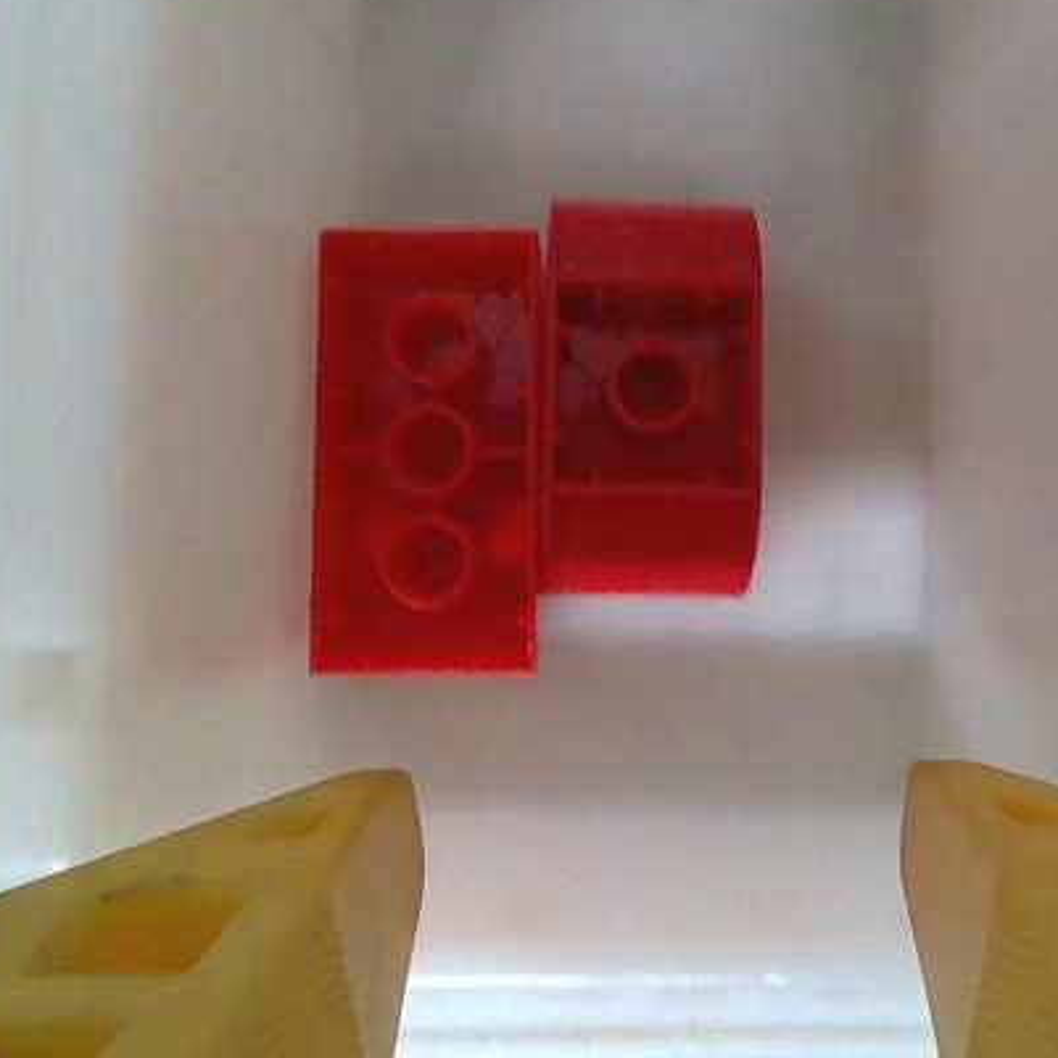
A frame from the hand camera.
more remote of the white bin near (935, 27) and the red lego near (423, 576): the white bin
width of the red lego near (423, 576): 3.2 centimeters
the red lego near (423, 576) end-to-end length: 6.3 centimeters
